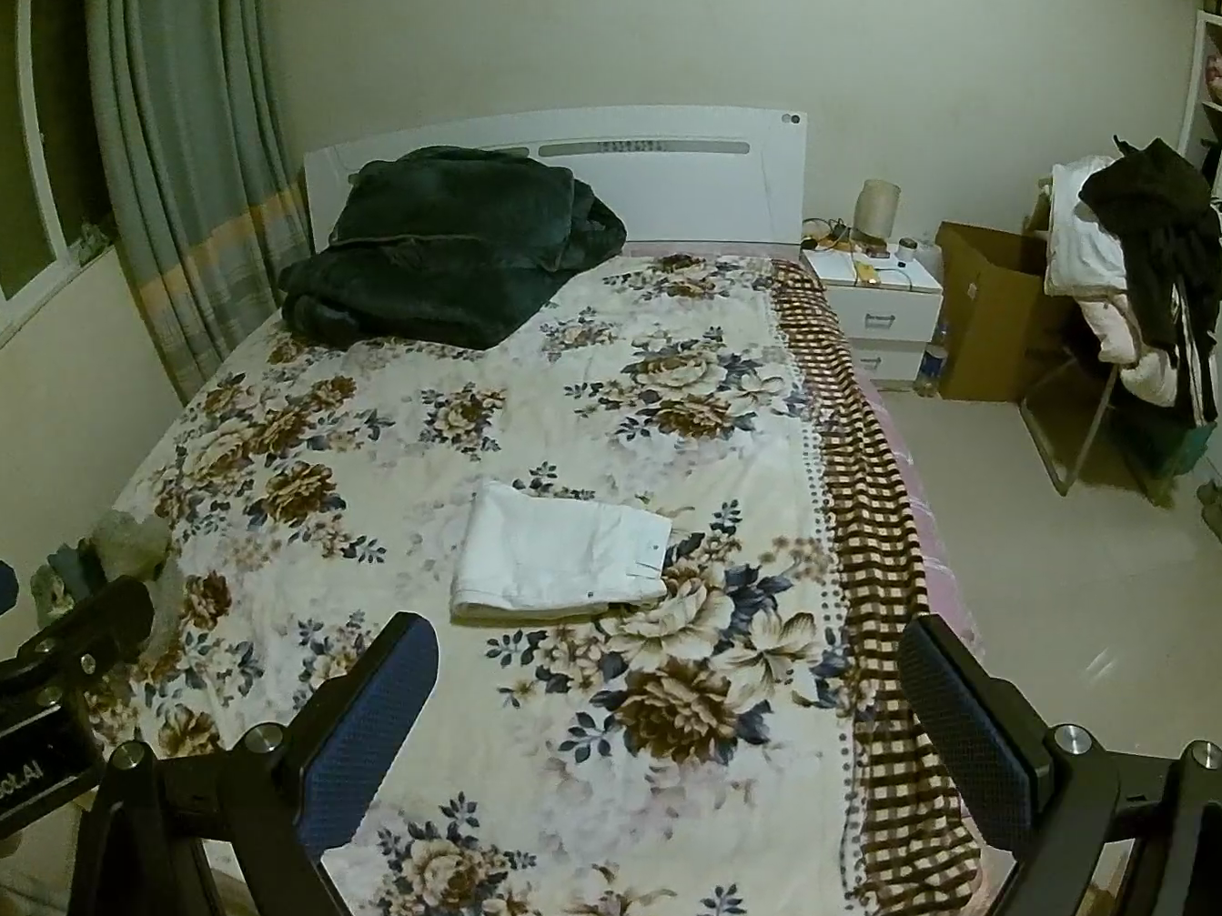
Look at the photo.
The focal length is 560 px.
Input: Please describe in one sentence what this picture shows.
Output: The picture shows a bedroom viewed from behind an open gripper, with a folded white garment and a dark bundled blanket lying on a bed covered in a floral spread.
Input: How far away does the pants located at 561,564 sit from the point where this was shot, in cm? No need to be exact.
Output: 73
Input: How long is the pants located at 561,564, measured along its longest visible side, in cm? No need to be exact.
Output: 28
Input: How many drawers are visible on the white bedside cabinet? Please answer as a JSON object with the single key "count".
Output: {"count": 2}
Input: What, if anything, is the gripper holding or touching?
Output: The gripper is open and is not holding anything.
